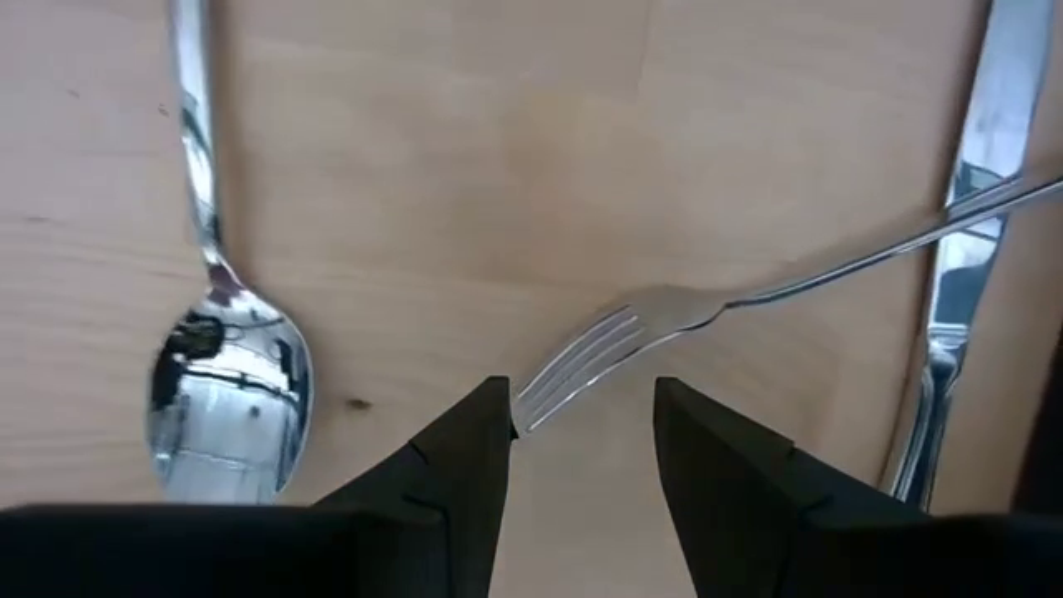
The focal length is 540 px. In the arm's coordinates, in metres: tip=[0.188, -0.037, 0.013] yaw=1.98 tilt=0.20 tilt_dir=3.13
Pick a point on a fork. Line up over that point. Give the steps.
Fork: at (600, 349)
Going straight down, the gripper lands at: (569, 359)
Offset right in the picture: about 0.007 m
Offset up in the picture: about 0.002 m
Picture right, in the arm's axes = (cos(yaw), sin(yaw)) = (cos(1.98), sin(1.98)) = (-0.398, 0.917)
Picture up, in the arm's axes = (-sin(yaw), cos(yaw)) = (-0.917, -0.398)
Move = offset right * picture right + offset up * picture up = 0.007 * (-0.398, 0.917) + 0.002 * (-0.917, -0.398) = (-0.005, 0.006) m
New position = tip + move = (0.188, -0.037) + (-0.005, 0.006) = (0.183, -0.031) m
Distance to move = sqrt((-0.005)^2 + 0.006^2) = 0.008 m
Already lined up (within 0.02 m)? 0.008 < 0.02, so yes
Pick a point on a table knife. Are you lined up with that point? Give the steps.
Table knife: at (955, 251)
Going straight down, the gripper lands at: (569, 359)
Offset right in the picture: about 0.099 m
Offset up in the picture: about 0.026 m
Picture right, in the arm's axes = (cos(yaw), sin(yaw)) = (cos(1.98), sin(1.98)) = (-0.398, 0.917)
Picture up, in the arm's axes = (-sin(yaw), cos(yaw)) = (-0.917, -0.398)
Move = offset right * picture right + offset up * picture up = 0.099 * (-0.398, 0.917) + 0.026 * (-0.917, -0.398) = (-0.063, 0.080) m
New position = tip + move = (0.188, -0.037) + (-0.063, 0.080) = (0.125, 0.043) m
Distance to move = sqrt((-0.063)^2 + 0.080^2) = 0.102 m
Lined up (within 0.02 m)? 0.102 >= 0.02, so no
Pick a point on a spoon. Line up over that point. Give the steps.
Spoon: at (228, 374)
Going straight down, the gripper lands at: (569, 359)
Offset right in the picture: about -0.074 m
Offset up in the picture: about 0.002 m
Picture right, in the arm's axes = (cos(yaw), sin(yaw)) = (cos(1.98), sin(1.98)) = (-0.398, 0.917)
Picture up, in the arm's axes = (-sin(yaw), cos(yaw)) = (-0.917, -0.398)
Move = offset right * picture right + offset up * picture up = -0.074 * (-0.398, 0.917) + 0.002 * (-0.917, -0.398) = (0.028, -0.069) m
New position = tip + move = (0.188, -0.037) + (0.028, -0.069) = (0.216, -0.106) m
Distance to move = sqrt(0.028^2 + (-0.069)^2) = 0.074 m
Already lined up (within 0.02 m)? 0.074 >= 0.02, so no
